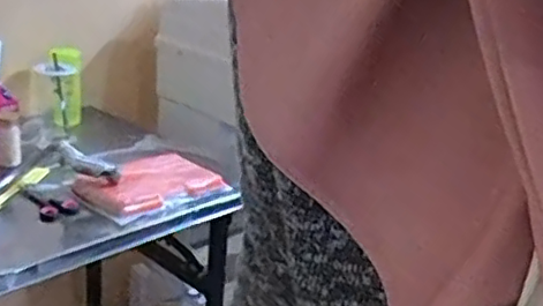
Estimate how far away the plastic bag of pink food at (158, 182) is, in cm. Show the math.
Opposite edges: (71, 188), (227, 185)
Real size ≈ 28.8 cm
Size in the image = √((227 - 71)² + (188 - 185)²) = 156 px
Focal length ≈ 710 px
Depth = focal length × real size / size in the image = 710 × 28.8 / 156 = 131.1 cm
